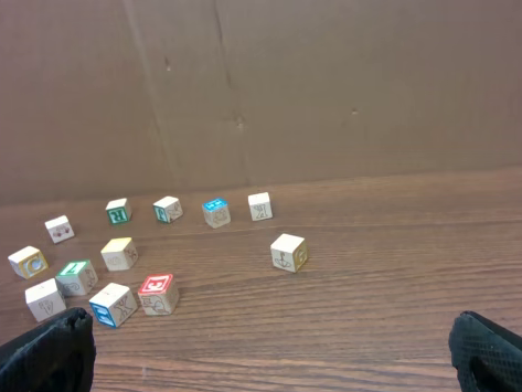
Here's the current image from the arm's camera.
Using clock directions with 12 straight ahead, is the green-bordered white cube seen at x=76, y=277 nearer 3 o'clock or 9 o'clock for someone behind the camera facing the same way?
9 o'clock
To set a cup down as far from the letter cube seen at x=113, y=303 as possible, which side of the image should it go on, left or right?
right
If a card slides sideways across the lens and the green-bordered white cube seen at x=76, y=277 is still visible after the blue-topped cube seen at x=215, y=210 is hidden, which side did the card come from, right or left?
right
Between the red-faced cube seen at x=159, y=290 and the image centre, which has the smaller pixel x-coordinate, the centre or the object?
the object
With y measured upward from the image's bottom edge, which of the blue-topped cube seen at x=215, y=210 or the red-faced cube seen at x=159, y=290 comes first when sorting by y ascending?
the red-faced cube
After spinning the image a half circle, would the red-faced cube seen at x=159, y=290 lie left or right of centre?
right
